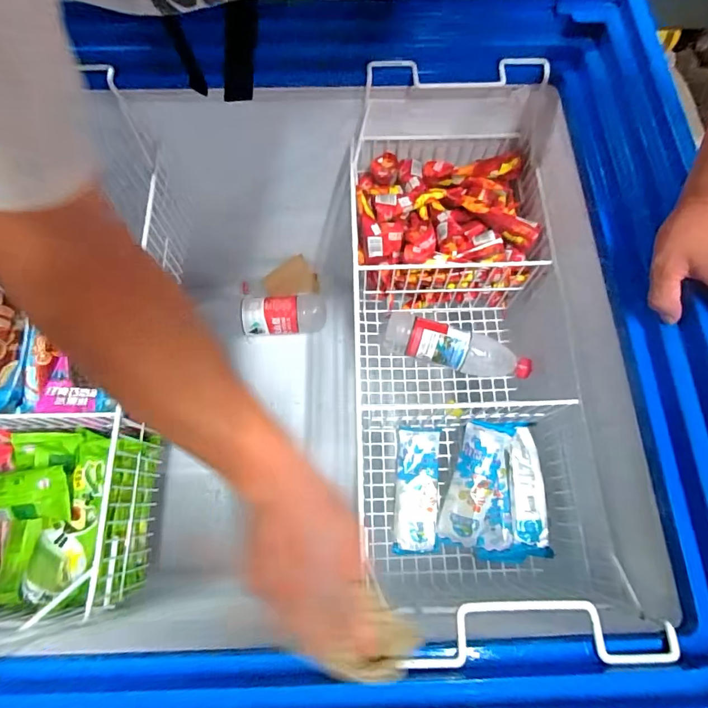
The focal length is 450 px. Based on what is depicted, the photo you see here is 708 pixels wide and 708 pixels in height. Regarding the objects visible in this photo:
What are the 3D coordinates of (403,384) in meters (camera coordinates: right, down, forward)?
(0.080, 0.049, 0.719)

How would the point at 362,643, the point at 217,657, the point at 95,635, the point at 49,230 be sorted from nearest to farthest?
the point at 49,230 < the point at 362,643 < the point at 217,657 < the point at 95,635

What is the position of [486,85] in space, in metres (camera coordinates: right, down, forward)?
(0.174, -0.353, 0.584)

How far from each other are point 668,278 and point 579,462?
24.7cm

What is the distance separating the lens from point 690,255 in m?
0.39

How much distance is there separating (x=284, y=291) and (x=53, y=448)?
57.0 centimetres

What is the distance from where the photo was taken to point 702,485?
397 mm

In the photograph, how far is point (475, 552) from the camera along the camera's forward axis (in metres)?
0.63

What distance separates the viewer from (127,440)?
58.8cm

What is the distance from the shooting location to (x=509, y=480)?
2.093 ft

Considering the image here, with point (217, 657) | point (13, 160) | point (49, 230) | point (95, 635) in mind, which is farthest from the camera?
point (95, 635)

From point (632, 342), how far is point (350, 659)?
15.95 inches

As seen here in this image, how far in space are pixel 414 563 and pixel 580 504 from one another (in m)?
0.24

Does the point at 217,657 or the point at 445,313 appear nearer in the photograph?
the point at 217,657

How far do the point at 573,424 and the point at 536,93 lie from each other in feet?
1.49

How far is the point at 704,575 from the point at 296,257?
2.815ft

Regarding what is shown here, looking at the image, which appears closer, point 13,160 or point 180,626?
point 13,160

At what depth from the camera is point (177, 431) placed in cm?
31.9

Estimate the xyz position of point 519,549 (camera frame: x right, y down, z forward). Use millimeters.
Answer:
(229, 271, 618)

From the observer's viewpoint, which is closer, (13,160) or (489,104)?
(13,160)

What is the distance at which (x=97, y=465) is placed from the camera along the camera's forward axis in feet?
1.85

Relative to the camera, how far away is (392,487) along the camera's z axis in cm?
65.6

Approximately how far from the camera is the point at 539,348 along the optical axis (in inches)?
25.88
